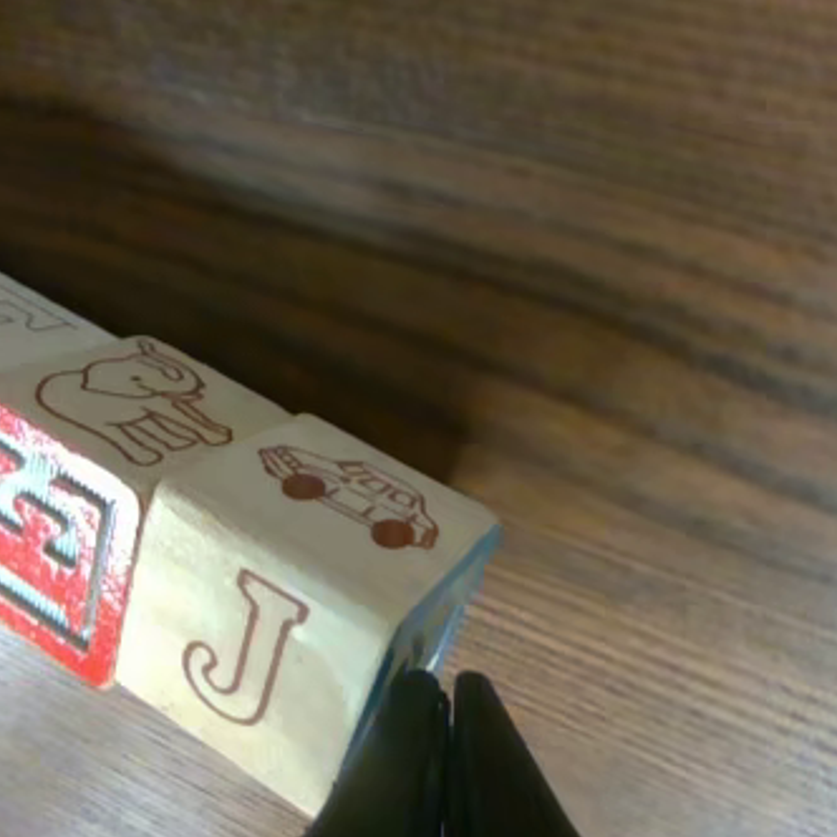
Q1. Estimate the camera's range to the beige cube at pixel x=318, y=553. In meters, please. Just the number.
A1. 0.09

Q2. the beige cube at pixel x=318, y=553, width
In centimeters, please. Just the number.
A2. 3

